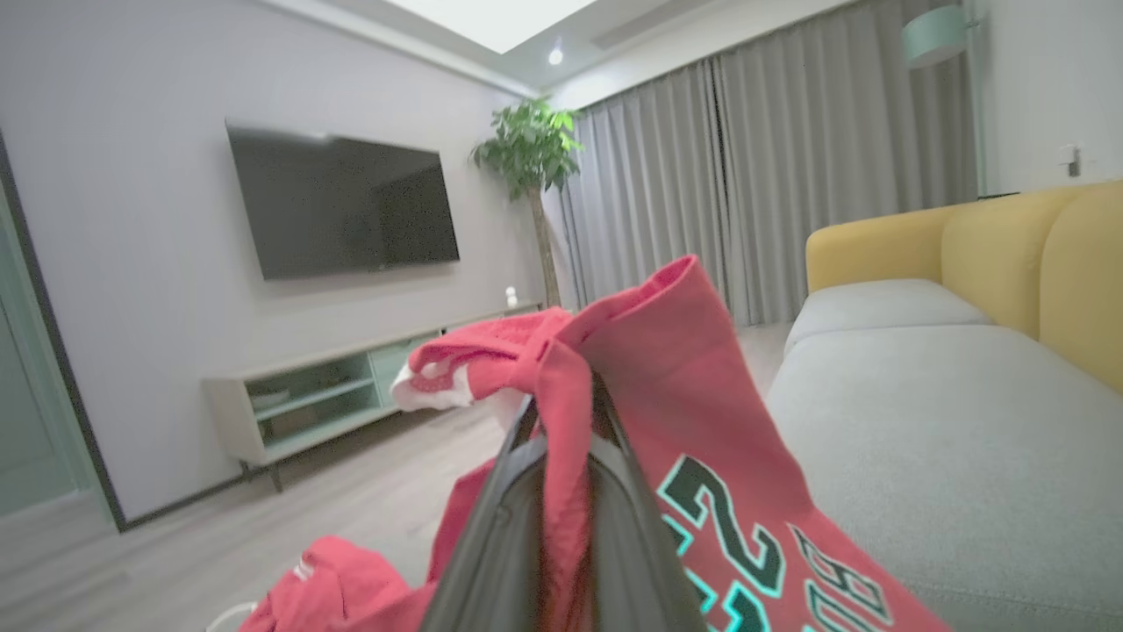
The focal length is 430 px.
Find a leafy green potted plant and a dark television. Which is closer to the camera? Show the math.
Leafy green potted plant: at (532, 146), depth ≈ 313.3 cm
Dark television: at (345, 196), depth ≈ 228.5 cm
Depths: 228.5 < 313.3
Closer: dark television
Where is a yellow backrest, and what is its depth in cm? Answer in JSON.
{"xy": [996, 231], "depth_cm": 129.2}
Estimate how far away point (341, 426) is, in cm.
197.8
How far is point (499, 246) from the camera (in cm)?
335.1
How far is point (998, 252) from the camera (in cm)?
126.4
